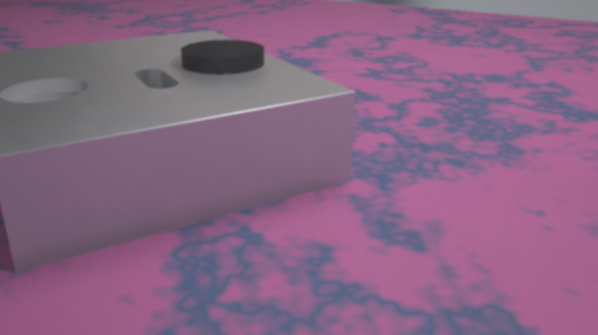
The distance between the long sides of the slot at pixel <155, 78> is 1.6 cm.
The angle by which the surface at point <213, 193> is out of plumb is 0 degrees.
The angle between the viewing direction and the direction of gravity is 64 degrees.
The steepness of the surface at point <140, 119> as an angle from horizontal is 0 degrees.
